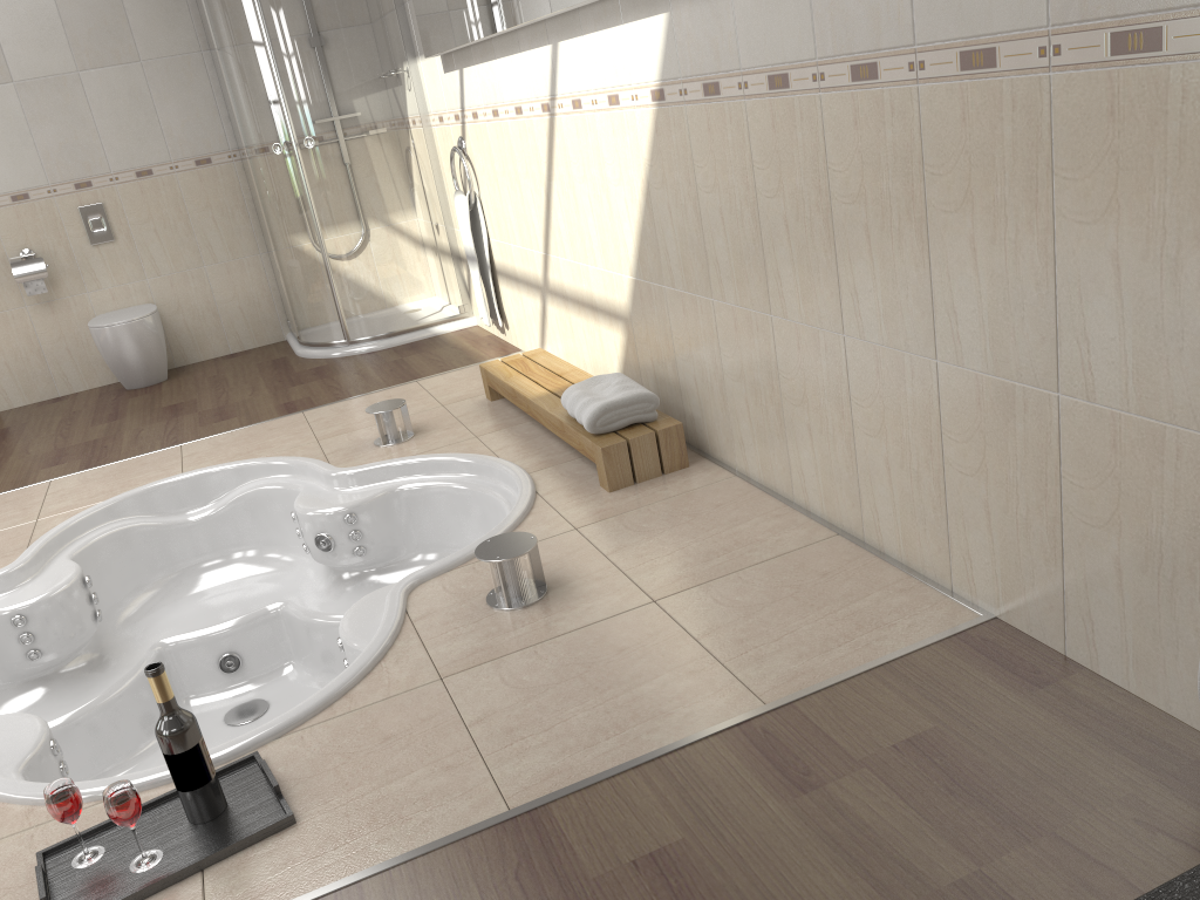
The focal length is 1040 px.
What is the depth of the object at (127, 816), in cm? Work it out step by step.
Endpoints: (113, 782), (149, 870)
Physical span: about 16.0 cm
Span in pixels = sqrt((149 - 113)^2 + (870 - 782)^2) = 95 px
Distance = focal length * physical span / span in pixels = 1040 * 16.0 / 95 = 175.2 cm
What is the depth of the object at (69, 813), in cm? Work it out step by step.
Endpoints: (54, 780), (91, 865)
Physical span: about 16.0 cm
Span in pixels = sqrt((91 - 54)^2 + (865 - 780)^2) = 93 px
Distance = focal length * physical span / span in pixels = 1040 * 16.0 / 93 = 178.9 cm
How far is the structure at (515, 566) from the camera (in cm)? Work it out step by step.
Endpoints: (503, 533), (519, 609)
Physical span: about 18.3 cm
Span in pixels = sqrt((519 - 503)^2 + (609 - 533)^2) = 78 px
Distance = focal length * physical span / span in pixels = 1040 * 18.3 / 78 = 244.0 cm
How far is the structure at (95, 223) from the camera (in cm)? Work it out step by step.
Endpoints: (90, 204), (102, 243)
Physical span: about 21.4 cm
Span in pixels = sqrt((102 - 90)^2 + (243 - 204)^2) = 41 px
Distance = focal length * physical span / span in pixels = 1040 * 21.4 / 41 = 542.8 cm
